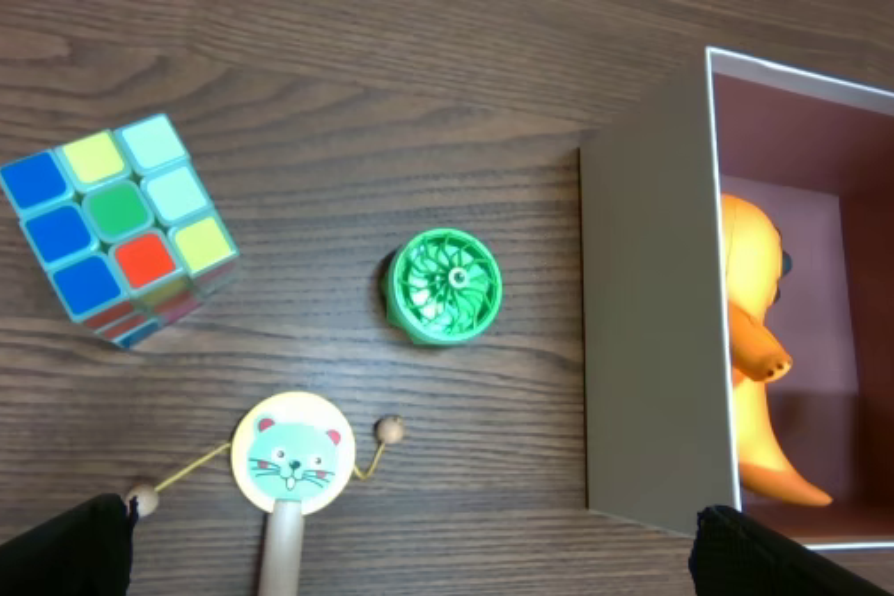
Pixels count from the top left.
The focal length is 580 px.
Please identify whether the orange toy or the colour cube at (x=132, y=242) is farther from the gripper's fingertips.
The orange toy
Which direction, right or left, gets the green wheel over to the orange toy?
Right
